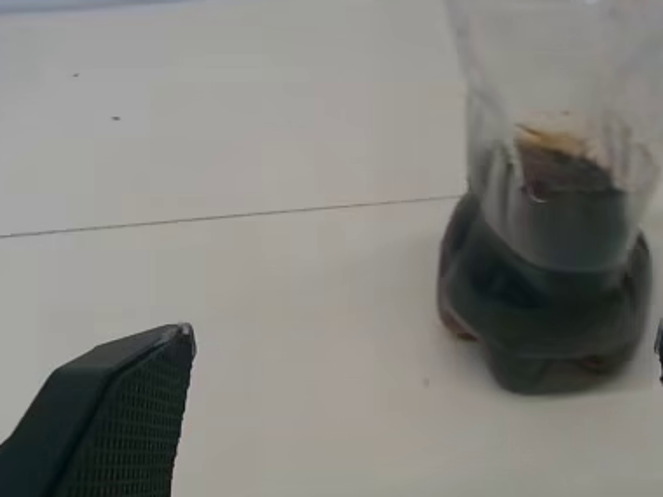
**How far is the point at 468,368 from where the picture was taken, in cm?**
Around 20.2 cm.

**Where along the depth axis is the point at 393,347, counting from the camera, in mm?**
Around 212 mm.

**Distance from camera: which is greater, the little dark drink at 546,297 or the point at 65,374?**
The little dark drink at 546,297.

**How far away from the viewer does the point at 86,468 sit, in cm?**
Around 6.6 cm.

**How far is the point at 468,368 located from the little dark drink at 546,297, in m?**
Around 0.035 m.

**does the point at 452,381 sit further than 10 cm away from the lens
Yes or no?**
Yes.

